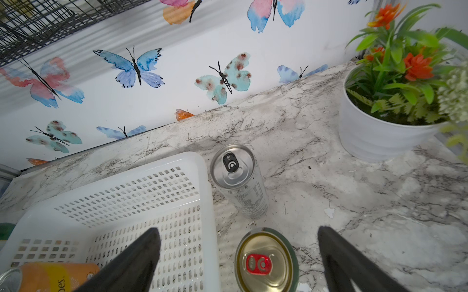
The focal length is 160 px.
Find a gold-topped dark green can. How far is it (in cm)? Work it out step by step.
Location: (266, 260)
Opposite edges: (234, 259), (297, 259)
Size in the image = 297 - 234 = 63 px
True size ≈ 6.0 cm
Depth = focal length × true size / size in the image = 160 × 6.0 / 63 = 15.2 cm
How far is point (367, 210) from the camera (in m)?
0.250
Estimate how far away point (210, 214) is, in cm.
20.3
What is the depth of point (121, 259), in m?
0.073
